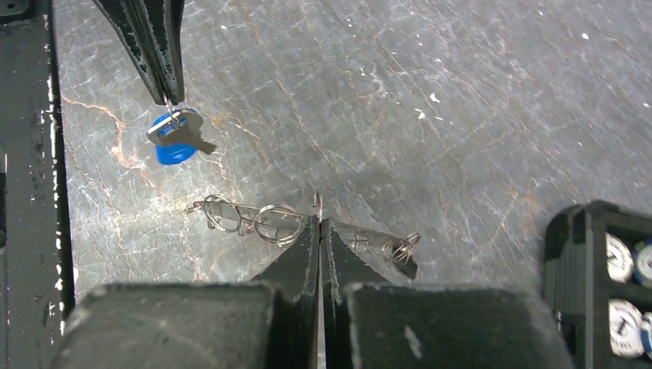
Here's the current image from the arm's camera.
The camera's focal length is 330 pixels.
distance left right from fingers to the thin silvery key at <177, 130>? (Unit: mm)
left: 65
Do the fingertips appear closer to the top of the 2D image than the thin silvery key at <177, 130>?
no
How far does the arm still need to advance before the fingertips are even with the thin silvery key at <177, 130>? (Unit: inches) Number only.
1.3
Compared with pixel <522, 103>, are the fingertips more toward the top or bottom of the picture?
bottom
